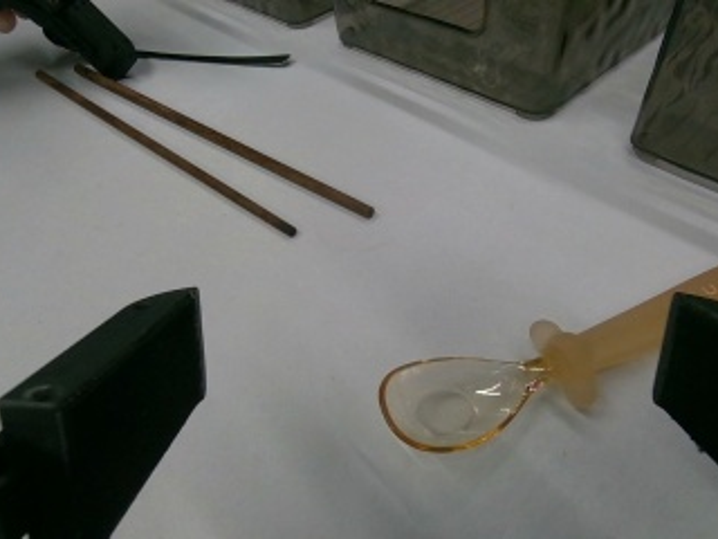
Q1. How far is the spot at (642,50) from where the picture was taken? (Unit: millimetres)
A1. 244 mm

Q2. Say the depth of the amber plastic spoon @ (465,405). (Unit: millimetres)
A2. 136 mm

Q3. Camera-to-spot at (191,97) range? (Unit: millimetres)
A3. 282 mm

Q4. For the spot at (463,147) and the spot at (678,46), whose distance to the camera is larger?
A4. The spot at (463,147)

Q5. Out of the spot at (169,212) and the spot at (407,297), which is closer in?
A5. The spot at (407,297)

